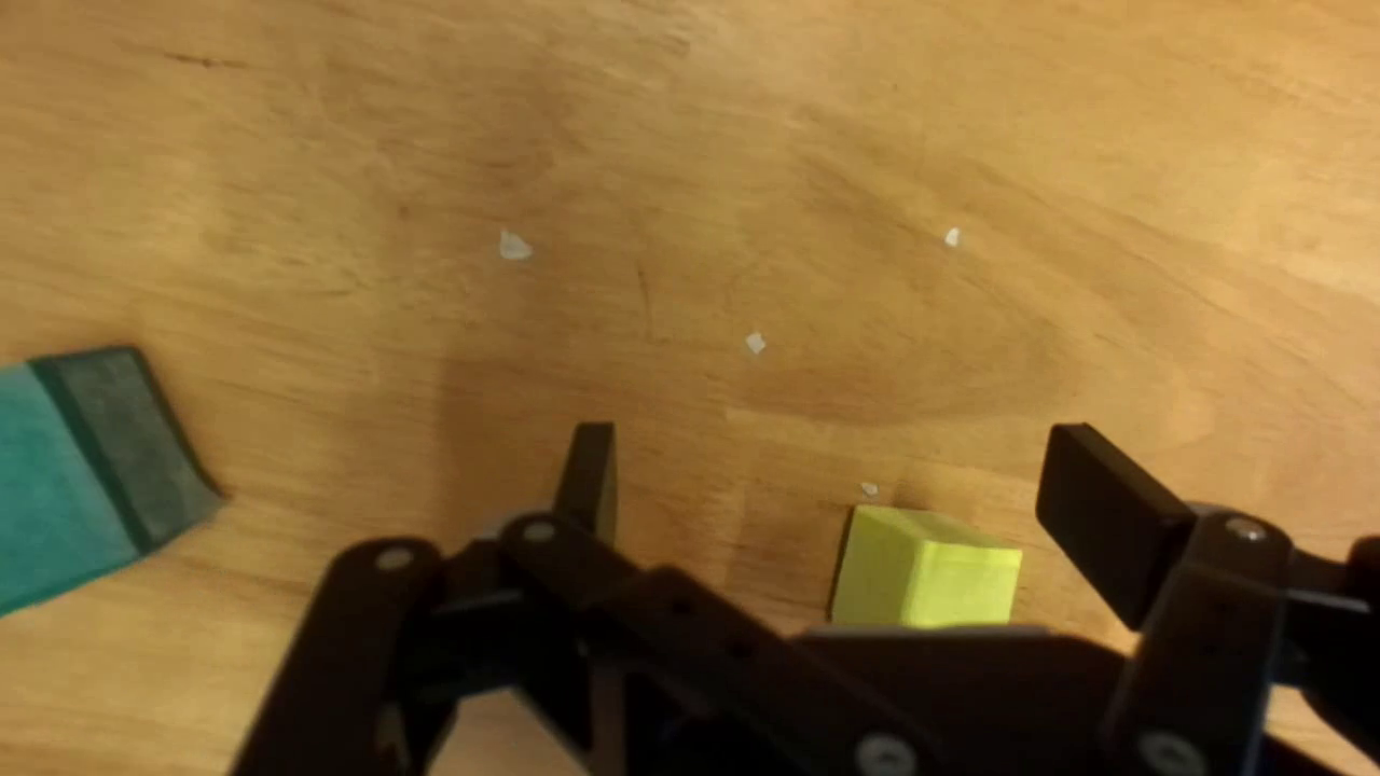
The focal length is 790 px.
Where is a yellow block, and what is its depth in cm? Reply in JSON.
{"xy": [927, 572], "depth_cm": 18.9}
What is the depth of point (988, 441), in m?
0.223
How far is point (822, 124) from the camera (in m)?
0.205
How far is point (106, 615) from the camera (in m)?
0.183
